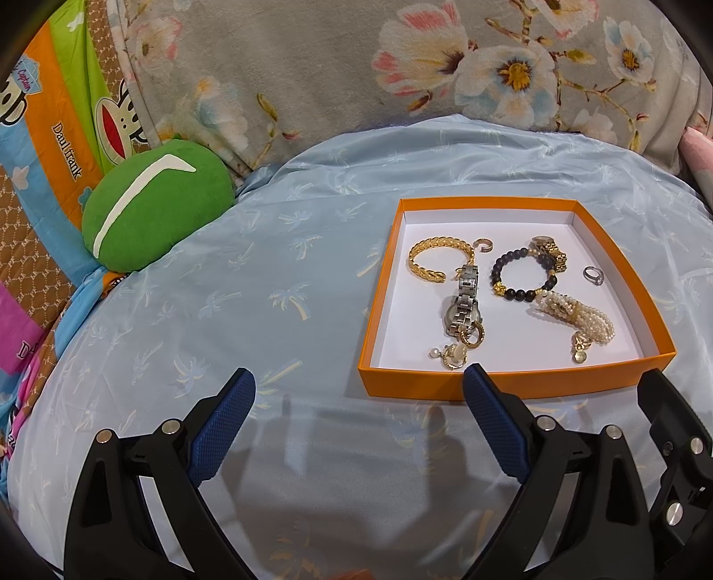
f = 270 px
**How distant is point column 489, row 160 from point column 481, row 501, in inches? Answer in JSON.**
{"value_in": 16.5}

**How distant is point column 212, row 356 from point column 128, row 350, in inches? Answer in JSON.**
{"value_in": 5.8}

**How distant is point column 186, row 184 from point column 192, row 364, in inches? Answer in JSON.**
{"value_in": 16.0}

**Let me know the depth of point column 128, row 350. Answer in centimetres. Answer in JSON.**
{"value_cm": 22.9}

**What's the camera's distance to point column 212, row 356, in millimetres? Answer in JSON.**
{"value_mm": 200}

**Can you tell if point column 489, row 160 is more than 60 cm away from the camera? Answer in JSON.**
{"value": false}

